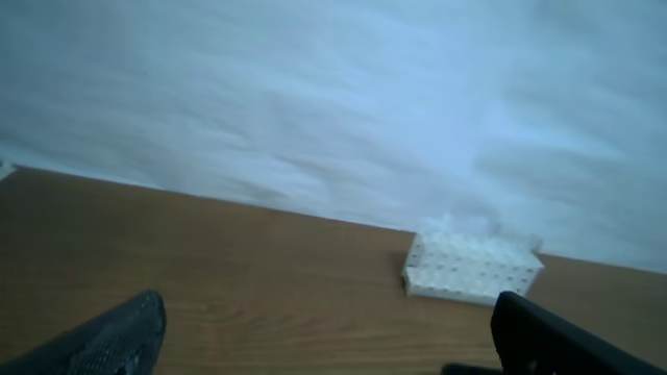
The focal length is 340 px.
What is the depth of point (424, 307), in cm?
49.1
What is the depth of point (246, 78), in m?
0.56
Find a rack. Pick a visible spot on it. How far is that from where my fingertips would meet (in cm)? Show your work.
Where the fingertips would meet: pixel (327, 313), depth ≈ 9.7 cm
Rack: pixel (471, 268), depth ≈ 49.1 cm
Forward = object depth - fingertip depth = 49.1 - 9.7 = 39.4 cm
Right of the fingertips ≈ 21.0 cm
Down from the fingertips ≈ 8.0 cm
Distance = sqrt(forward^2 + right^2 + down^2) = sqrt(39.4^2 + 21.0^2 + 8.0^2) = 45.4 cm
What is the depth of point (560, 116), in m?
0.58
